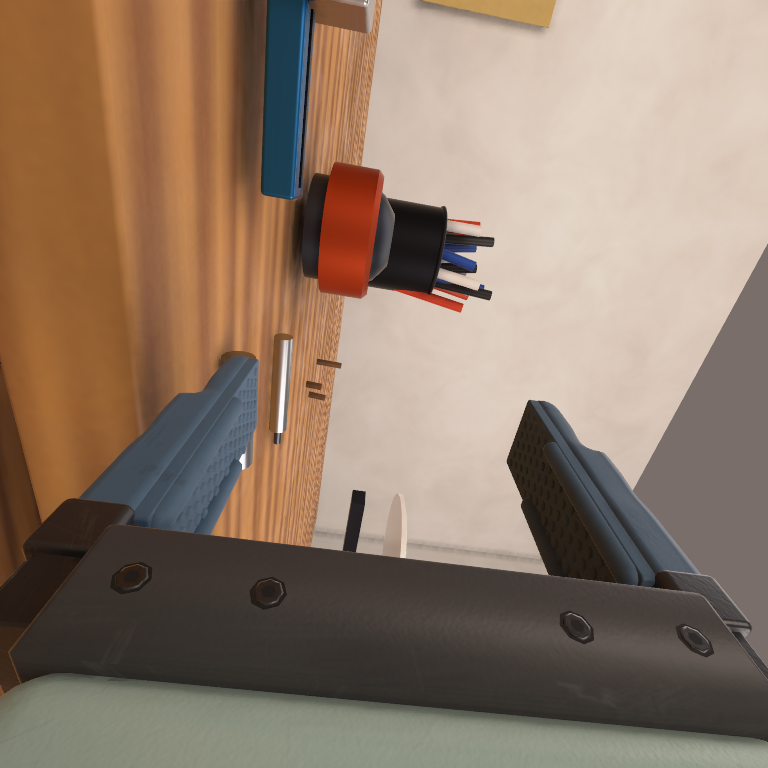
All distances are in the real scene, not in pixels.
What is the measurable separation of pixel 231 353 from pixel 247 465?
2.37 inches

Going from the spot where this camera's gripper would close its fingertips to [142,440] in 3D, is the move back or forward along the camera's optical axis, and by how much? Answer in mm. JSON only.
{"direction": "back", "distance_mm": 58}

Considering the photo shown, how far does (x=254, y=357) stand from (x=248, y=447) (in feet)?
0.157

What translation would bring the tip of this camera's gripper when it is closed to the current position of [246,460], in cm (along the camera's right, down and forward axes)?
(-7.3, 2.9, 6.4)

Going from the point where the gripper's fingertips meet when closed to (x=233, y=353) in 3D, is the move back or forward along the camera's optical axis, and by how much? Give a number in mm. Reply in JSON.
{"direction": "forward", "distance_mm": 47}

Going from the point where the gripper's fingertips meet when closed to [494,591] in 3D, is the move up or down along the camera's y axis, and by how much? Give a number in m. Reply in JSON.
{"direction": "down", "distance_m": 0.020}

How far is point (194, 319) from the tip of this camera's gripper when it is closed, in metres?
0.082

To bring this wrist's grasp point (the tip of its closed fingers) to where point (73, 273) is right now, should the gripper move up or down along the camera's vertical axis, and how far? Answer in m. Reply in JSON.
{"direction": "up", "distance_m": 0.040}

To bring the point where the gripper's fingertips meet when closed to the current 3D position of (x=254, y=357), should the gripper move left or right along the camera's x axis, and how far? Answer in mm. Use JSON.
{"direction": "left", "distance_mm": 64}

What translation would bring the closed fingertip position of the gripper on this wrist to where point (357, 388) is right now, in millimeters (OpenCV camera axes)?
(-144, 14, 2102)

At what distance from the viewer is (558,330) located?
6.912ft

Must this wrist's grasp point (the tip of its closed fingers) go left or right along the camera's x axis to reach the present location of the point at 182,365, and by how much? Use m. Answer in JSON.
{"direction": "left", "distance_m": 0.076}

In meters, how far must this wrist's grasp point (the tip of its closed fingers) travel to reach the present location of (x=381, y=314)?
1.953

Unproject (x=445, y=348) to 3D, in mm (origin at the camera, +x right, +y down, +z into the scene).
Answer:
(314, -181, 2152)

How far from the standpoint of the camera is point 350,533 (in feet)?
4.133

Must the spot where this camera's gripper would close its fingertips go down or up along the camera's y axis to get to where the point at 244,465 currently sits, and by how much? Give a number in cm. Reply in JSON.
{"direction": "down", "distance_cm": 3.2}

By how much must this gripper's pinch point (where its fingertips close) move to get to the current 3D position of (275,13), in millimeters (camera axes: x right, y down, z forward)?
(-42, -148, 3)

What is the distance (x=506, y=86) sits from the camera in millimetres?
1661

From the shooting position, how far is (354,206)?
0.293m
